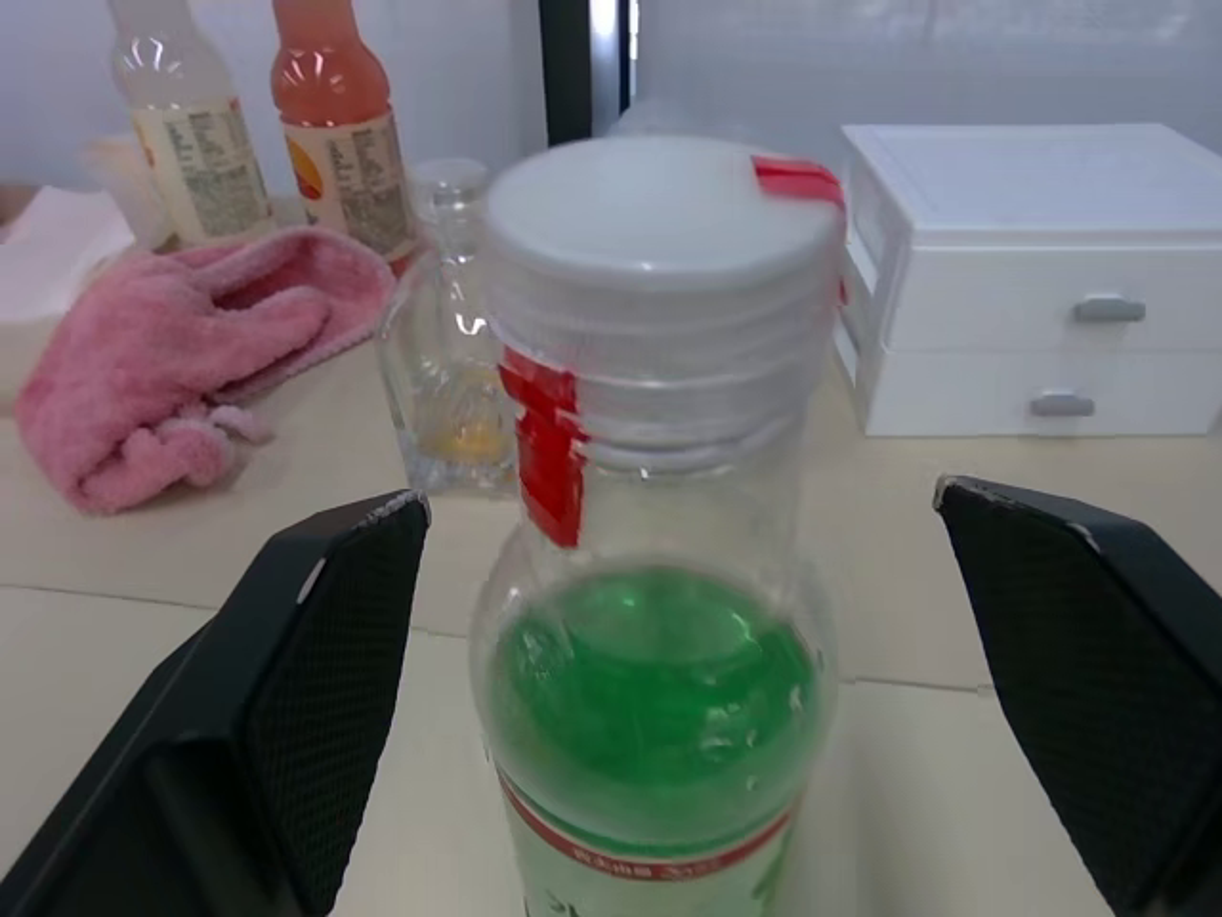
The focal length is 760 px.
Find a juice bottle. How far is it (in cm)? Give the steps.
Location: (329, 81)
Edge pixels: (288, 145), (393, 126)
Span in pixels = √((393 − 288)² + (145 − 126)²) = 107 px
Physical span ≈ 5.8 cm
Distance from the camera = focal length × physical span / span in pixels = 760 × 5.8 / 107 = 41.2 cm
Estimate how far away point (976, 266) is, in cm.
30.4
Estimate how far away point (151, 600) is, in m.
0.28
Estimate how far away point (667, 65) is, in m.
0.63
